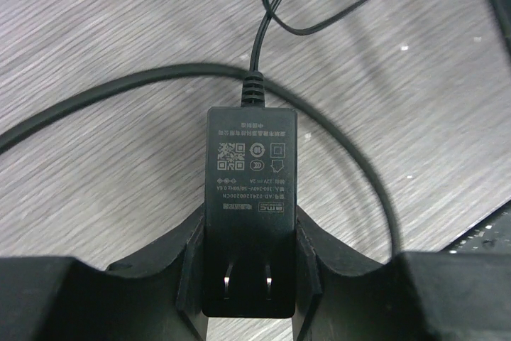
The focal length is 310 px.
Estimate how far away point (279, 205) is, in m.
0.104
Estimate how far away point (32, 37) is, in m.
0.145
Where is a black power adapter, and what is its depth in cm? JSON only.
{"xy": [251, 131], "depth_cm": 10.5}
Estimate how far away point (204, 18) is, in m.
0.157
